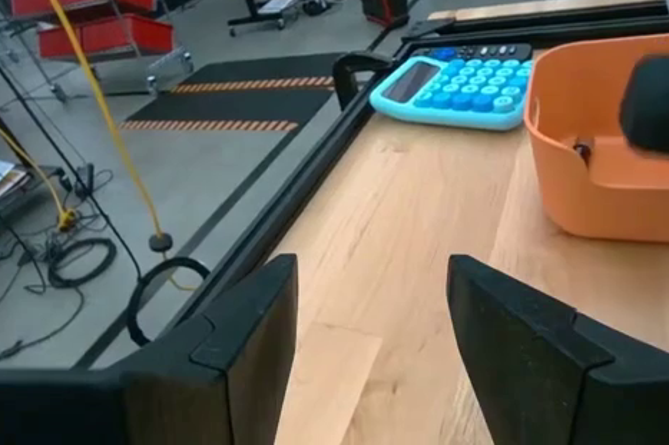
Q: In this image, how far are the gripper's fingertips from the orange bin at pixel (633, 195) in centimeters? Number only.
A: 21
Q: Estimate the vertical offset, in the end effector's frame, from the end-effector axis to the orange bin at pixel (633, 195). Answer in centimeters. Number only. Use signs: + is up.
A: -3
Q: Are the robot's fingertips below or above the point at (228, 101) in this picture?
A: below
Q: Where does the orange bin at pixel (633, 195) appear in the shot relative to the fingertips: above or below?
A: above
